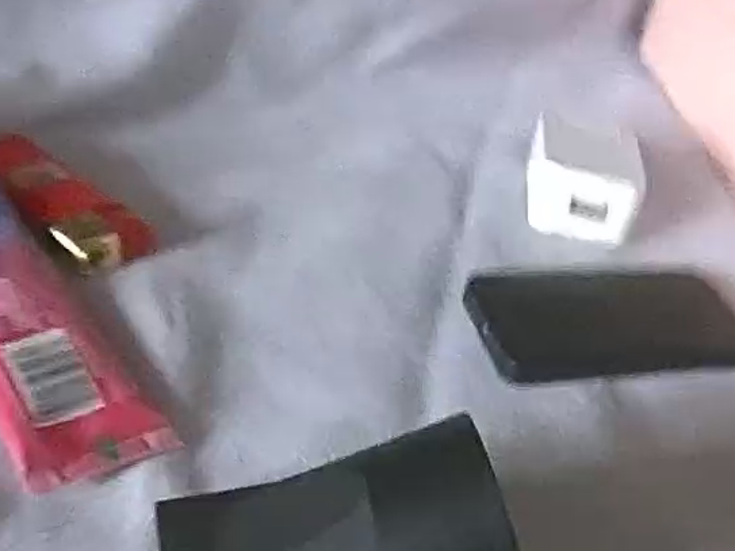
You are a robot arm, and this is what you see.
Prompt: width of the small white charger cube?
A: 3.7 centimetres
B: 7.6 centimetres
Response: A

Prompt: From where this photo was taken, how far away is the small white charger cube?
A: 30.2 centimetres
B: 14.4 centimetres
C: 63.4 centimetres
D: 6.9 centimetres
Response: A

